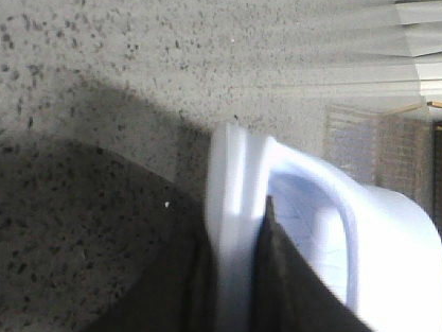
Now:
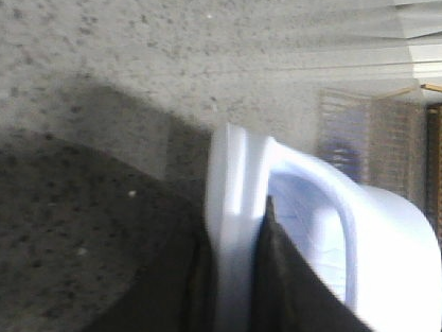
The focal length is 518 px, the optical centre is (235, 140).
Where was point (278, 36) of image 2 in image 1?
[290, 53]
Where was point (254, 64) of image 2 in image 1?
[269, 78]
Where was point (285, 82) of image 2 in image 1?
[297, 96]
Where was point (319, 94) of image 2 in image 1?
[328, 109]
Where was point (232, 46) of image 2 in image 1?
[249, 61]
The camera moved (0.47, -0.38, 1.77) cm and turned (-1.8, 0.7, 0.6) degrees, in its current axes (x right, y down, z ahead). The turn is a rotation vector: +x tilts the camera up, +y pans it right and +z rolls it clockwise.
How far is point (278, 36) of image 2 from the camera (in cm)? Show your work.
Match in image 1: (290, 53)
Lens distortion: small
Corrected for the turn = (290, 53) rotated by (1.8, -0.7, -0.6) degrees = (283, 36)
Disparity in x = 283 - 278 = 5 px, too small to triangulate
Estimated depth ≈ 31.5 cm
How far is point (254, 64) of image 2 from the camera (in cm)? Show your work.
Match in image 1: (269, 78)
Lens distortion: small
Corrected for the turn = (269, 78) rotated by (1.8, -0.7, -0.6) degrees = (262, 61)
Disparity in x = 262 - 254 = 8 px, too small to triangulate
Estimated depth ≈ 28.0 cm
